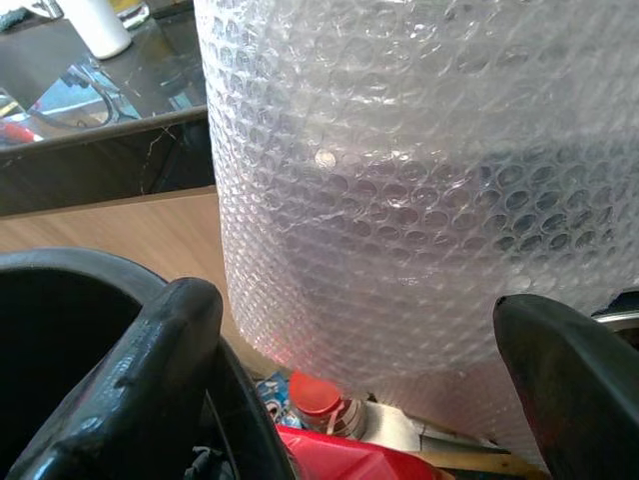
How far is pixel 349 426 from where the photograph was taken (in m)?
0.793

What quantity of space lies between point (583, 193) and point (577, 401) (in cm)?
7.5

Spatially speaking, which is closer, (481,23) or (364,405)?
(481,23)

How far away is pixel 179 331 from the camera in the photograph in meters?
0.072

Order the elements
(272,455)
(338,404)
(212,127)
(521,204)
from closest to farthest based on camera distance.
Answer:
1. (272,455)
2. (521,204)
3. (212,127)
4. (338,404)

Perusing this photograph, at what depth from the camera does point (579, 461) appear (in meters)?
0.070

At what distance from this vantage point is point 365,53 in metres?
0.104

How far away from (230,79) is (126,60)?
46.4 centimetres

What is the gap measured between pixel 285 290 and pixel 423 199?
89mm

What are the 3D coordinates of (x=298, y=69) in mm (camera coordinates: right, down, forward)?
(-7, -49, 118)

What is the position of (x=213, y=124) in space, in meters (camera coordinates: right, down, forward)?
(-0.049, -0.051, 0.180)

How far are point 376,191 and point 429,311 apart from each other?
0.054 metres

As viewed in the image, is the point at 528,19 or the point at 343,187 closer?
the point at 528,19

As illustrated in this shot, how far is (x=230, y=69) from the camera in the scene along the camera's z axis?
0.458 ft

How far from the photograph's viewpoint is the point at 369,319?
165 mm

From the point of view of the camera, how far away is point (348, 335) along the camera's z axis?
0.178m

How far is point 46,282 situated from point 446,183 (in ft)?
0.472

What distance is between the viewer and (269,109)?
0.437 ft

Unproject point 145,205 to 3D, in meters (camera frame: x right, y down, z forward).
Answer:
(-0.213, -0.041, 0.487)

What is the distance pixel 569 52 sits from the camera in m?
0.097

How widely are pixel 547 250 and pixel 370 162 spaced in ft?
0.212

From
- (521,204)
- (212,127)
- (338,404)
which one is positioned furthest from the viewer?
(338,404)

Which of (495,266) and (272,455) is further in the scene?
(495,266)
